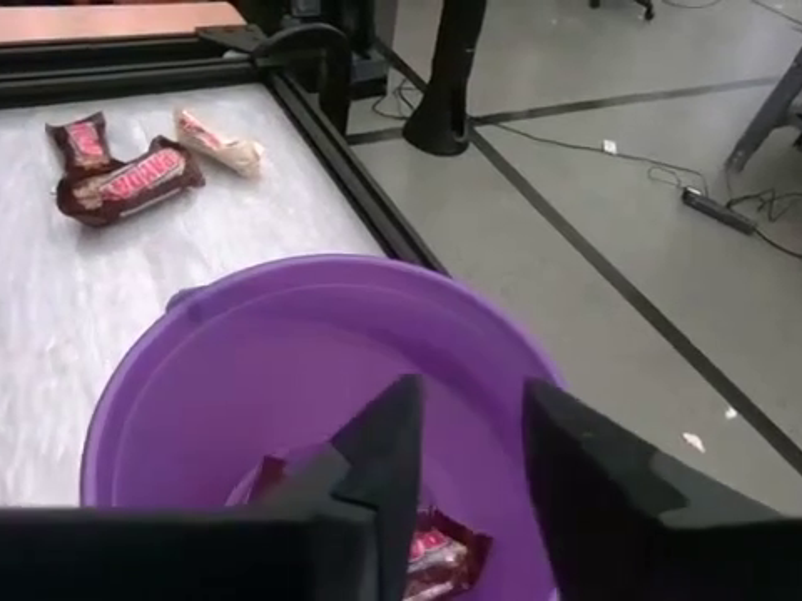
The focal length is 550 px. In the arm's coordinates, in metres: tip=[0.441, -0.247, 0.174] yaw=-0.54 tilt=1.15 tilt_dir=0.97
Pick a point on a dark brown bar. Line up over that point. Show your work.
Dark brown bar: at (431, 560)
Where the gripper would land: below the image
Offset right in the image ≈ 0.008 m
Offset up in the image ≈ 0.010 m
Image right, in the arm's axes = (cos(yaw), sin(yaw)) = (cos(-0.54), sin(-0.54)) = (0.858, -0.514)
Image up, in the arm's axes = (-sin(yaw), cos(yaw)) = (0.514, 0.858)
Move = offset right × image right + offset up × image up = 0.008 × (0.858, -0.514) + 0.010 × (0.514, 0.858) = (0.012, 0.004) m
Goal = tip + move = (0.441, -0.247) + (0.012, 0.004) = (0.453, -0.243) m
Distance to move = √(0.012² + 0.004²) = 0.013 m
Lined up already (within 0.02 m)? 0.013 < 0.02, so yes
